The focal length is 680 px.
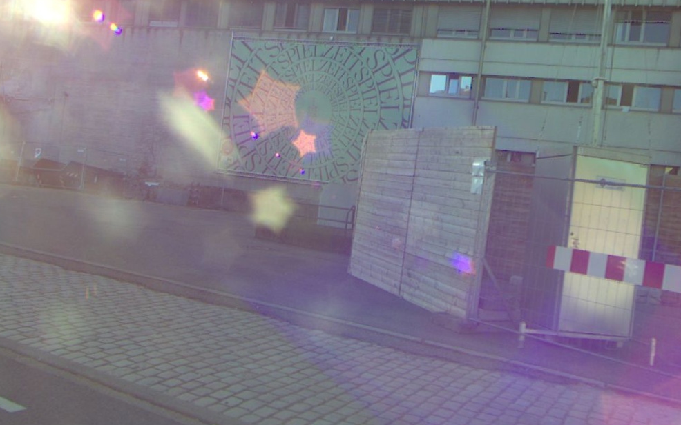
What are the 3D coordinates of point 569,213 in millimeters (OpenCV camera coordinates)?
(2662, 13, 7866)

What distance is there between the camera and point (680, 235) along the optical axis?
13.6 m

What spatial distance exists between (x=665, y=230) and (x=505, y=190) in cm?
333

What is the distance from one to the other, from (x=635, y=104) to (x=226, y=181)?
1843 cm

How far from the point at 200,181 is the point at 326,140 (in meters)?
5.92

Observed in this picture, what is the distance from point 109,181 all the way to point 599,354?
93.8 ft

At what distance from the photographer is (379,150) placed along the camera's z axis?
458 inches

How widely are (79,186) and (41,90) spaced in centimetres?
1011

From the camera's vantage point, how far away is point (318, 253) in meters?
15.2

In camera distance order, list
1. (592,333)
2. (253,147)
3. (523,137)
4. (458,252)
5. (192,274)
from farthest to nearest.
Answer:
(253,147) → (523,137) → (192,274) → (458,252) → (592,333)

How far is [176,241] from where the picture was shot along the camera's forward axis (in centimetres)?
1413

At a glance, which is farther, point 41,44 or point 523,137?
point 41,44

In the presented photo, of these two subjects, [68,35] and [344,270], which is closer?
[344,270]

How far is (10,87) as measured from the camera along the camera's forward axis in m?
38.2

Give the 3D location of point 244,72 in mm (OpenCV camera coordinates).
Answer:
(-4583, -6453, 32841)

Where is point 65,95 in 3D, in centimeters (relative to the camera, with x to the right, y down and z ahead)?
(-1470, -604, 3682)

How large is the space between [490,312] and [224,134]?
26.2 meters

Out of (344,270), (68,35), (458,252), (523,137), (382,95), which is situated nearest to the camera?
(458,252)

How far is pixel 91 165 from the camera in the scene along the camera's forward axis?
32.5 m

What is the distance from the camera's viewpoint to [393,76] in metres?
30.2

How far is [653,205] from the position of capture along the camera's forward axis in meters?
13.8

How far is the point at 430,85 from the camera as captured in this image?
30.0 meters

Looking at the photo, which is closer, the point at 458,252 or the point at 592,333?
the point at 592,333
